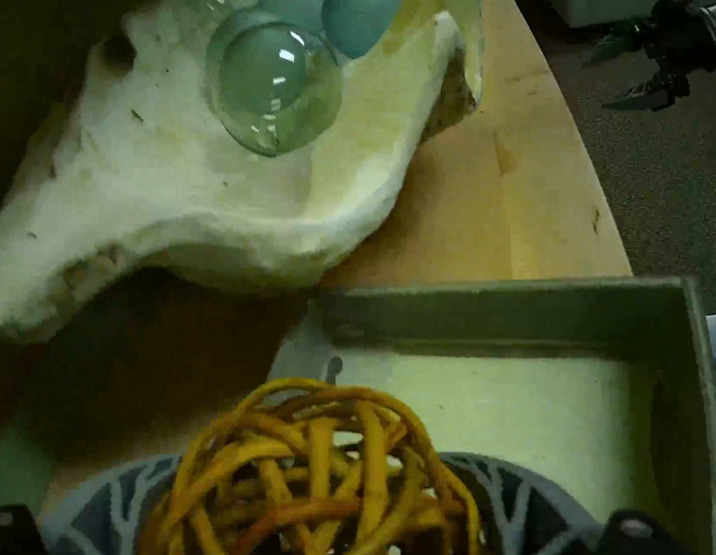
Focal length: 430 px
The z-distance from the camera to the point at (x=623, y=59) is 71.8 inches.
The point at (x=593, y=421) sits 8.0 inches from the camera.
The z-distance from the camera to the point at (x=342, y=339) is 11.2 inches.
Taking depth into account, the point at (x=479, y=480) and the point at (x=26, y=205) are 11.3 inches apart.
Between the point at (x=118, y=546) and the point at (x=26, y=205), the one closer to the camera is the point at (x=118, y=546).
From the camera's viewpoint, the farther of the point at (x=308, y=294) and the point at (x=479, y=480) is the point at (x=308, y=294).
